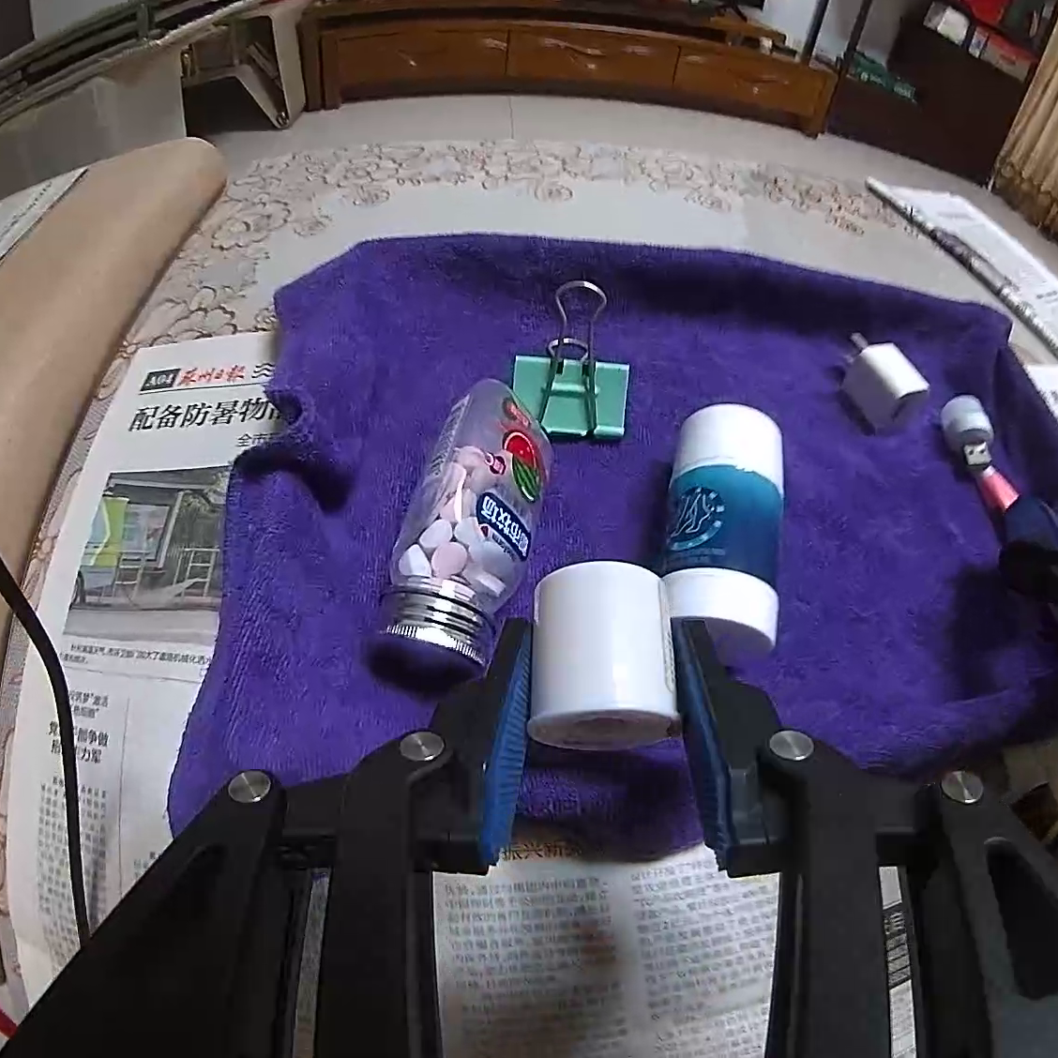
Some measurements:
(1) After a 180-degree roll of the camera about its lens axis, is the white charger pictured to the right or left of the small white cylinder @ (x=604, y=653)?
1) left
2) right
Solution: 1
(2) If the white charger and the small white cylinder @ (x=604, y=653) were packed into a tray keeping their left-to-right order from the photo, which end would the white charger go in, right or left?
1) left
2) right
Solution: 2
(3) Suppose you list the objects from nearest to farthest relative to the camera. Is the green binder clip listed earlier than the small white cylinder @ (x=604, y=653)?
1) yes
2) no
Solution: 2
